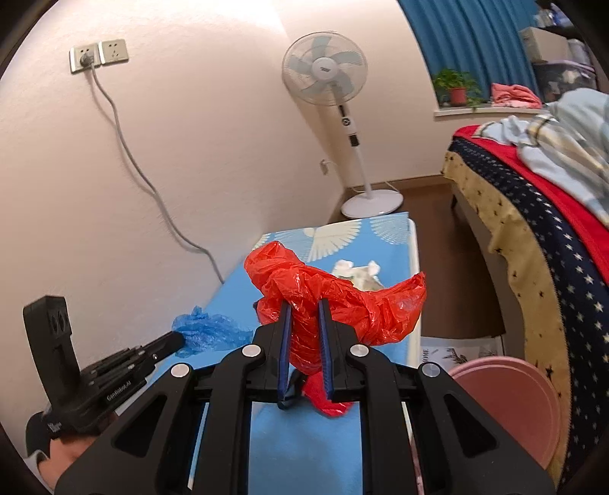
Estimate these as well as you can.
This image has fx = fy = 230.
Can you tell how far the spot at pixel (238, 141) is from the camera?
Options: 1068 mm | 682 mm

682 mm

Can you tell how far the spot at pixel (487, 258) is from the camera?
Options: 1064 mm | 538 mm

538 mm

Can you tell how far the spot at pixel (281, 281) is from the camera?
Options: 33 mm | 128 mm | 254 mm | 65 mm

128 mm

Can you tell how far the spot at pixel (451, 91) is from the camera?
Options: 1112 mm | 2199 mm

1112 mm

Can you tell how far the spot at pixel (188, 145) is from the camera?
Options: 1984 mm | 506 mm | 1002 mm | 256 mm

506 mm

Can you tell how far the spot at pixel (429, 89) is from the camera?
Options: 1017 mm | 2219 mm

1017 mm

